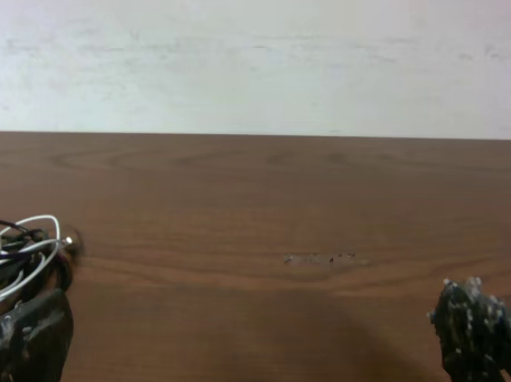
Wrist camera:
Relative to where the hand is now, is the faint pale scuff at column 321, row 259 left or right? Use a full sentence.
The faint pale scuff at column 321, row 259 lies to the gripper's right.
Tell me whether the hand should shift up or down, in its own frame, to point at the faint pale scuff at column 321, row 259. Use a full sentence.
In the end effector's frame, pointing straight at the faint pale scuff at column 321, row 259 requires the gripper to move down.
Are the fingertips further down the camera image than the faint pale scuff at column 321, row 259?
Yes.
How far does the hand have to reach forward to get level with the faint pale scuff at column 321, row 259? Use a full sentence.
Projected onto the approach axis, the distance from the fingertips to the faint pale scuff at column 321, row 259 comes to 22 centimeters.
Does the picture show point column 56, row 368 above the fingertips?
No.
